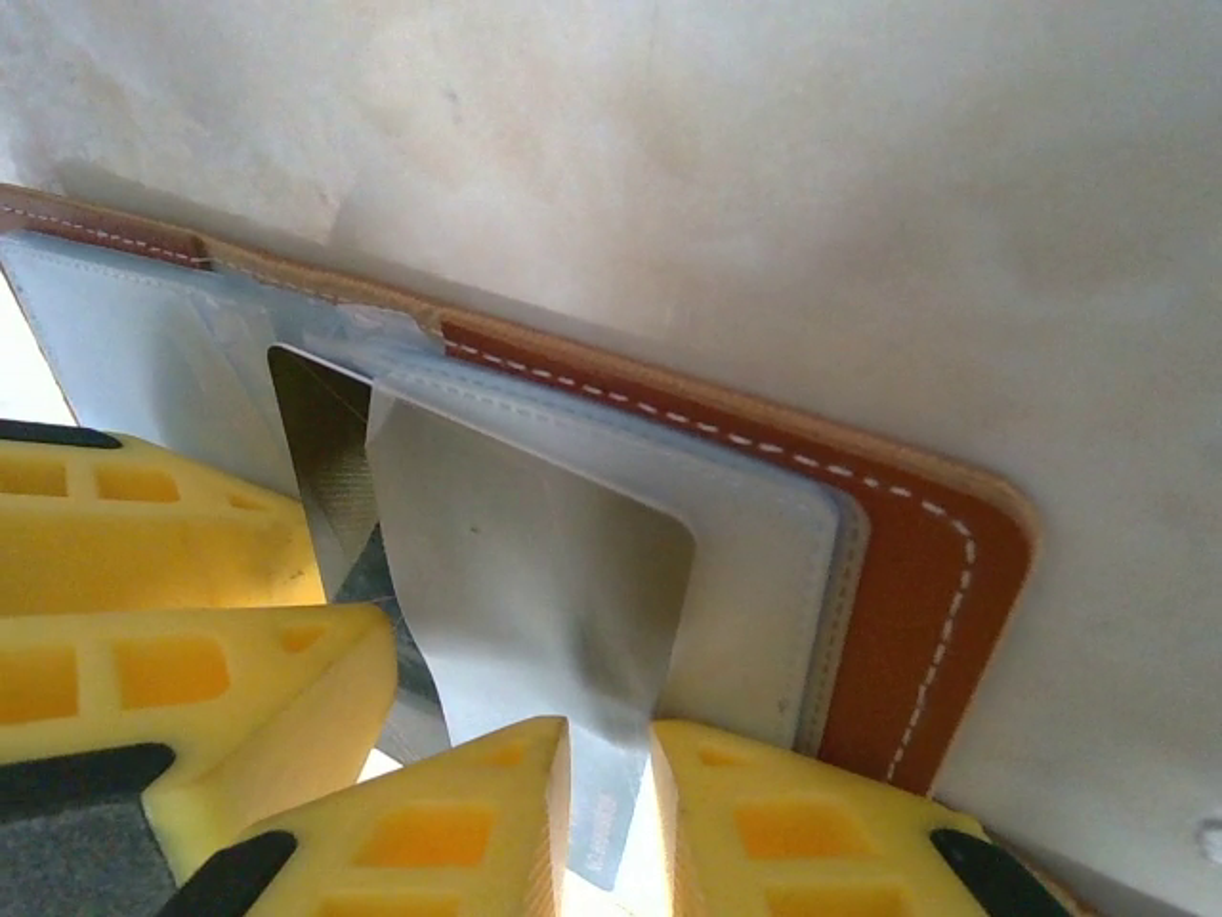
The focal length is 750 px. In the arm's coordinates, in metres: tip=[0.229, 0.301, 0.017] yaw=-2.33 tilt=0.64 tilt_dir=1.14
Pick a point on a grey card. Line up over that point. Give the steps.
Grey card: pixel (537, 554)
Where the gripper would land: (624, 739)
Offset right in the picture ≈ -0.011 m
Offset up in the picture ≈ 0.026 m
Picture right, in the arm's axes = (cos(yaw), sin(yaw)) = (cos(-2.33), sin(-2.33)) = (-0.688, -0.725)
Picture up, in the arm's axes = (-sin(yaw), cos(yaw)) = (0.725, -0.688)
Move = offset right × picture right + offset up × picture up = -0.011 × (-0.688, -0.725) + 0.026 × (0.725, -0.688) = (0.026, -0.010) m
Target = tip + move = (0.229, 0.301) + (0.026, -0.010) = (0.255, 0.291) m
Distance to move = √(0.026² + (-0.010)²) = 0.028 m
Lined up already (within 0.02 m)? 0.028 ≥ 0.02, so no
